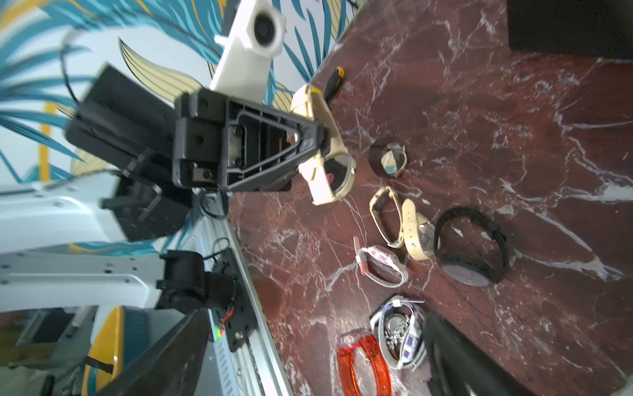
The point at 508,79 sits 0.28 m from the camera.
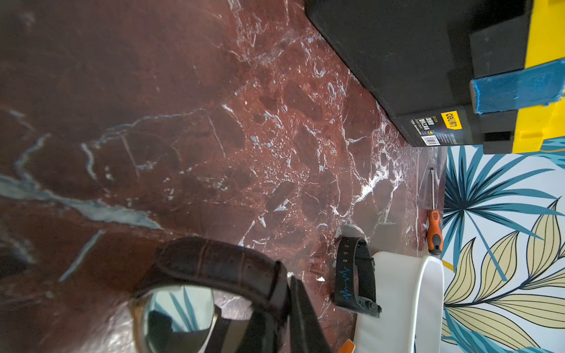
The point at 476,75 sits 0.17 m from the camera.
